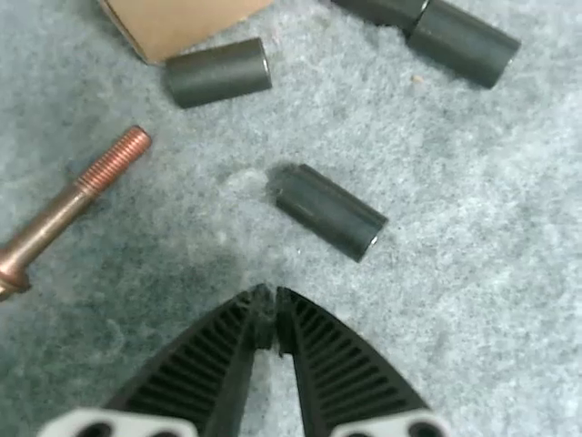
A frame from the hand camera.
Prompt: How much is the width of the black sleeve at pixel 327,210, in centimeters?
Response: 1.7cm.

Prompt: Need depth of the black sleeve at pixel 327,210 from the camera. Use centimeters.
Response: 13.1cm.

